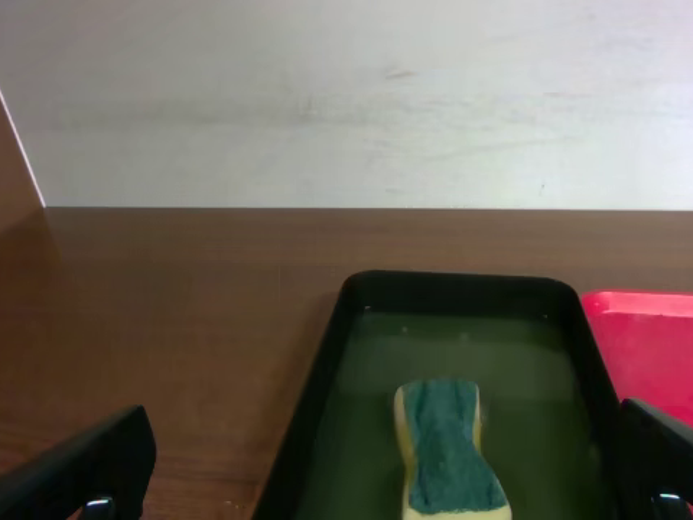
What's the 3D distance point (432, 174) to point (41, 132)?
528 mm
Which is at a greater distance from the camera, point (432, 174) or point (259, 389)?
Point (432, 174)
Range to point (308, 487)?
270 mm
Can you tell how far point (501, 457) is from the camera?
275 mm
